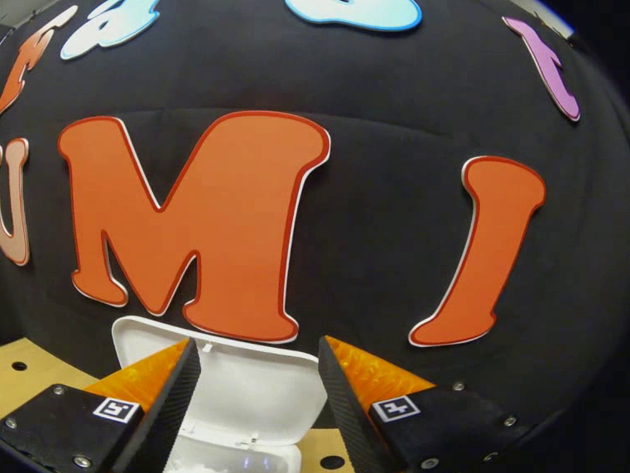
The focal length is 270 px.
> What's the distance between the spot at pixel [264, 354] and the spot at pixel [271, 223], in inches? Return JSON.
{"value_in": 5.7}
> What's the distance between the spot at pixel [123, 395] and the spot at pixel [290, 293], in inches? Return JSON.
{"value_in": 9.1}
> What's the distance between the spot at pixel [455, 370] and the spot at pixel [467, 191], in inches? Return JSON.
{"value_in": 13.5}
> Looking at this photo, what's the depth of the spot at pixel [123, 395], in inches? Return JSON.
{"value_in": 2.6}
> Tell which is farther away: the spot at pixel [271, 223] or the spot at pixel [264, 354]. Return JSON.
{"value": "spot at pixel [271, 223]"}
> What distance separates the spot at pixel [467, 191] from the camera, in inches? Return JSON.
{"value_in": 10.4}
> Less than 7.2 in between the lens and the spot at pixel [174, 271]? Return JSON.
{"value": false}
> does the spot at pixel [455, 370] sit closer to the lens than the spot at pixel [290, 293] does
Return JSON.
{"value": false}
